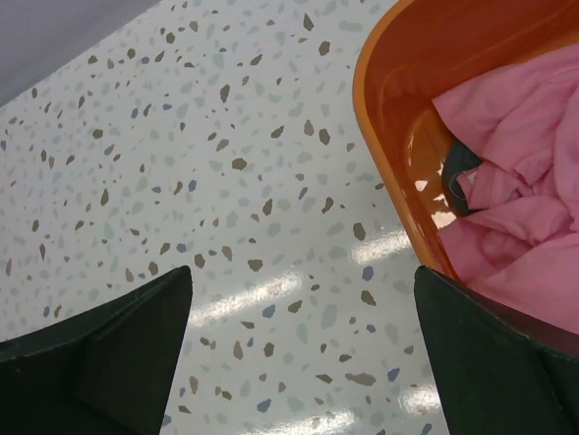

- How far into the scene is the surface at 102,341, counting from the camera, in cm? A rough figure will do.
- 9 cm
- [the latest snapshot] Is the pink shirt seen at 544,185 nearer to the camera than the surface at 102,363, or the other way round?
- The surface at 102,363
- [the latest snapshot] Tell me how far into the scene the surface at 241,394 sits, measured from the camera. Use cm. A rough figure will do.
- 43 cm
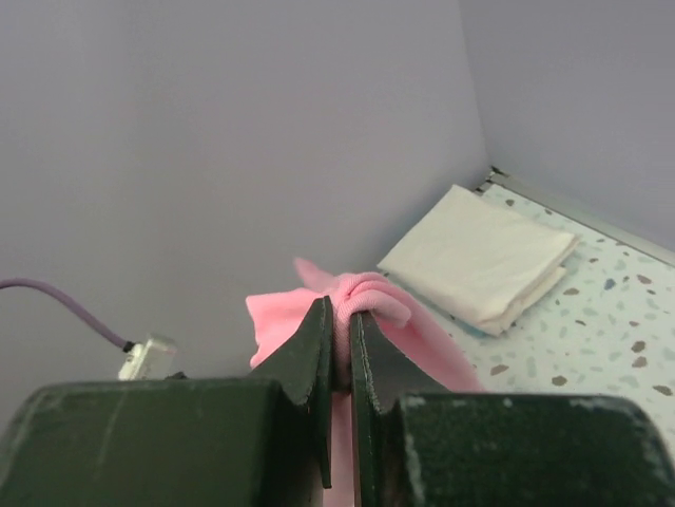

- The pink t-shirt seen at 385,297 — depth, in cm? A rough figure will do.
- 14 cm
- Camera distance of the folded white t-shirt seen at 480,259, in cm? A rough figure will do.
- 67 cm
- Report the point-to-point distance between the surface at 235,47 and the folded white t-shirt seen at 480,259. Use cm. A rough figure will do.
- 47 cm
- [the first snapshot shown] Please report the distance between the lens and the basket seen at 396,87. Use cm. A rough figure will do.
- 32 cm
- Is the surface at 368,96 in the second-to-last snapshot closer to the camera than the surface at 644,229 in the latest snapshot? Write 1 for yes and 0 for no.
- 1
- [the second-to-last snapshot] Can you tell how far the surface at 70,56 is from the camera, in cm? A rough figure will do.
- 64 cm
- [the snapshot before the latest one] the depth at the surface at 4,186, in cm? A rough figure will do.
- 65 cm
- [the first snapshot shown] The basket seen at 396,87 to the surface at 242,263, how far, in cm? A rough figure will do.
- 26 cm
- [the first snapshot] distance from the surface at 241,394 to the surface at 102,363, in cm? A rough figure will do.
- 39 cm
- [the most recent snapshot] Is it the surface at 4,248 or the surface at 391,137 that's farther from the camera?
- The surface at 391,137
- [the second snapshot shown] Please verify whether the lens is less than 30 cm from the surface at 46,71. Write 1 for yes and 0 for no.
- 0
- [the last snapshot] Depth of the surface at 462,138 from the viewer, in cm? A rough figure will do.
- 80 cm
